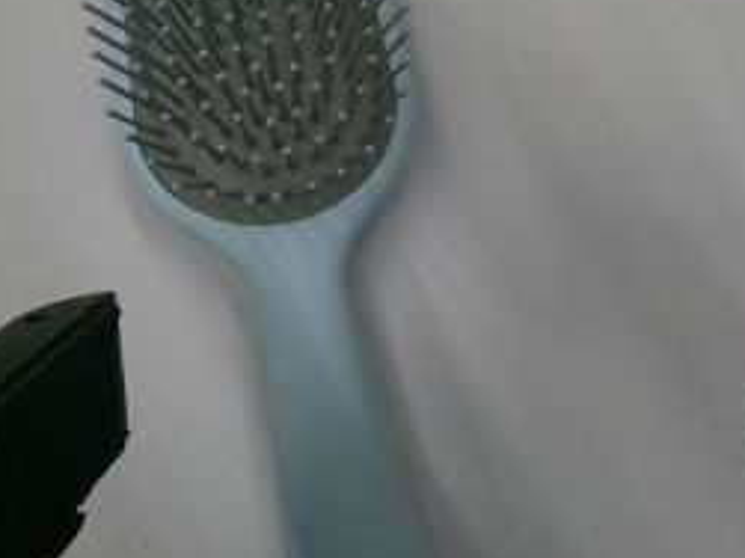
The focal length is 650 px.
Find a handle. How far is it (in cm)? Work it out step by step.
Location: (348, 520)
Edges: (278, 457), (394, 430)
Apparent size = √((394 - 278)² + (457 - 430)²) = 119 px
Actual size ≈ 2.7 cm
Depth = focal length × actual size / apparent size = 650 × 2.7 / 119 = 14.7 cm
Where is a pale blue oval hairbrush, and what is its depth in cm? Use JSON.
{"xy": [253, 34], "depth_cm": 15.2}
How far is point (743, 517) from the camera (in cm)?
14.7
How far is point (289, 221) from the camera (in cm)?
14.7
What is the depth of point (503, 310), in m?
0.159
